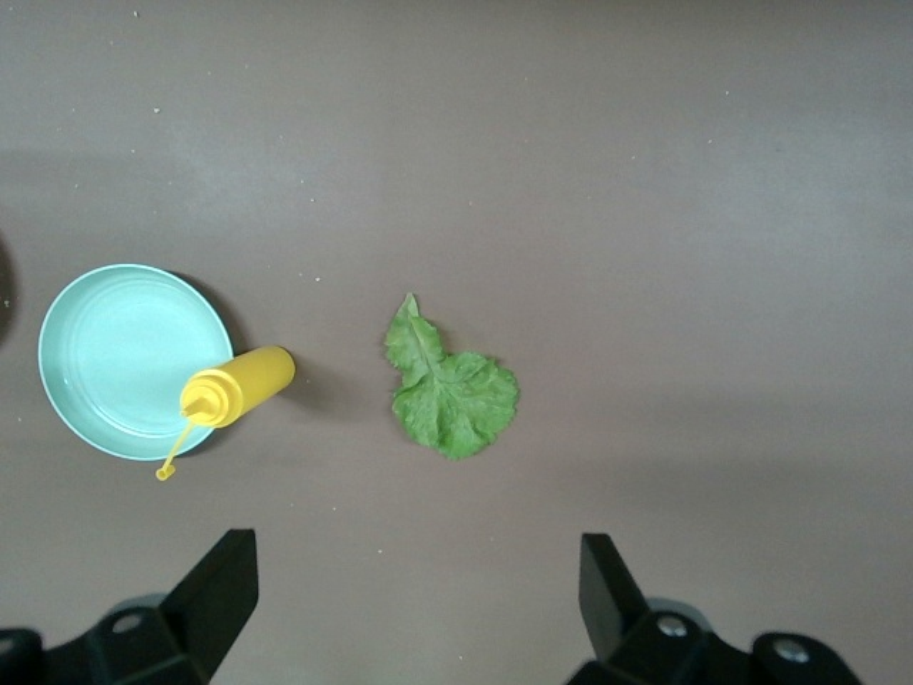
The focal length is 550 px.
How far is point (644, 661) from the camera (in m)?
0.094
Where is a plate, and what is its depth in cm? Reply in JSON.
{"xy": [129, 331], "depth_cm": 56.2}
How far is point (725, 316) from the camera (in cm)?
54.0
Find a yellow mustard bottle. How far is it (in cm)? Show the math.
Location: (220, 393)
Edge pixels: (228, 363), (247, 412)
Apparent size = √((247 − 228)² + (412 − 363)²) = 53 px
Actual size ≈ 4.3 cm
Depth = focal length × actual size ÷ apparent size = 550 × 4.3 ÷ 53 = 44.6 cm
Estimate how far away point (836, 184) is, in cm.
51.8
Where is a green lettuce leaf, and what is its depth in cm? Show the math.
Location: (454, 403)
Edge pixels: (387, 347), (497, 433)
Apparent size = √((497 − 387)² + (433 − 347)²) = 140 px
Actual size ≈ 14.1 cm
Depth = focal length × actual size ÷ apparent size = 550 × 14.1 ÷ 140 = 55.4 cm
